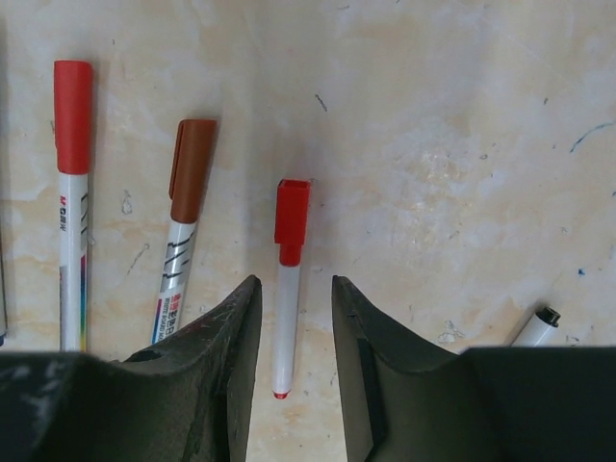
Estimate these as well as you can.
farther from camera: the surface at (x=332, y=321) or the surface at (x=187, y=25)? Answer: The farther one is the surface at (x=332, y=321).
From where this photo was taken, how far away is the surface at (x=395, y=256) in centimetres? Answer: That's 16.2 centimeters.
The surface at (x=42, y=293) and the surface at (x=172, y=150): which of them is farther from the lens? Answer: The surface at (x=42, y=293), by depth.
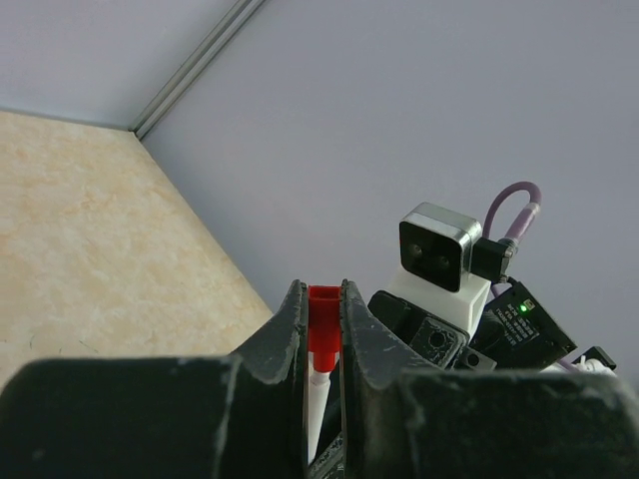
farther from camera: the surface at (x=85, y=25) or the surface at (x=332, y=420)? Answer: The farther one is the surface at (x=85, y=25).
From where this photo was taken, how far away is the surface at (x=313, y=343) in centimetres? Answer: That's 13.7 centimeters.
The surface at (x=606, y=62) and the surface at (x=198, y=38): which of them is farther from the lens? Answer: The surface at (x=198, y=38), by depth.
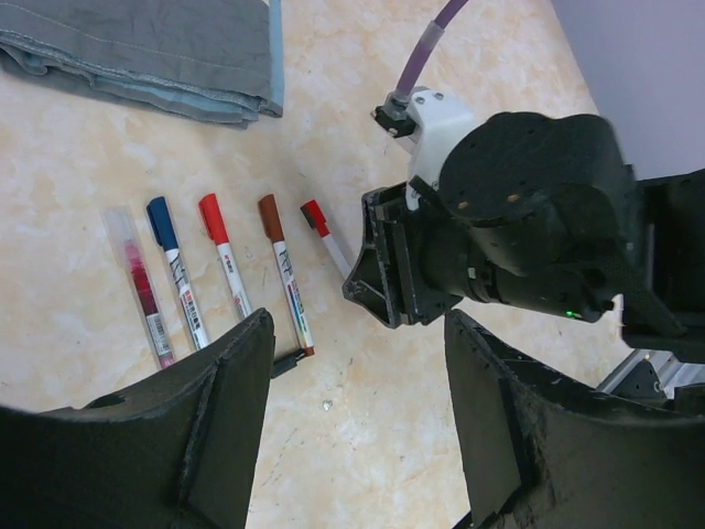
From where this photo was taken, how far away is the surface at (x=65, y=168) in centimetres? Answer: That's 30.8 centimeters.
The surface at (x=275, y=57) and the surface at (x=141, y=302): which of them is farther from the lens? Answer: The surface at (x=275, y=57), by depth.
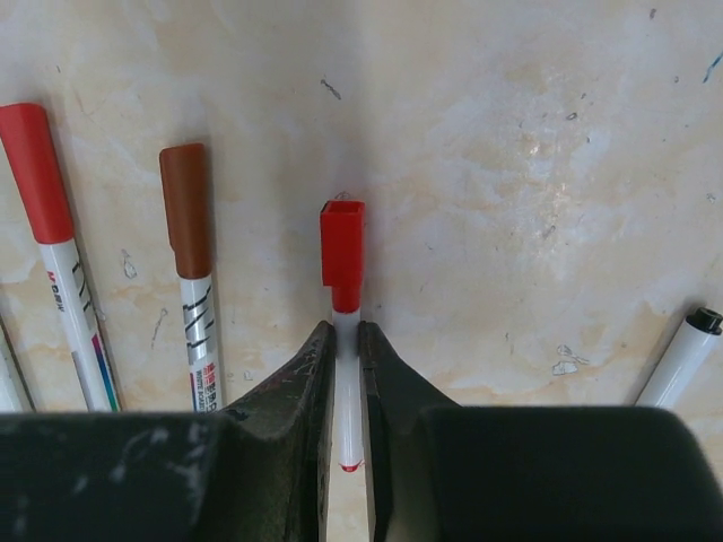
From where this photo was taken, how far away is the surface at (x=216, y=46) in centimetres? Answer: That's 12.1 centimeters.
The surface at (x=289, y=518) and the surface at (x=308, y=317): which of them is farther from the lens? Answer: The surface at (x=308, y=317), by depth.
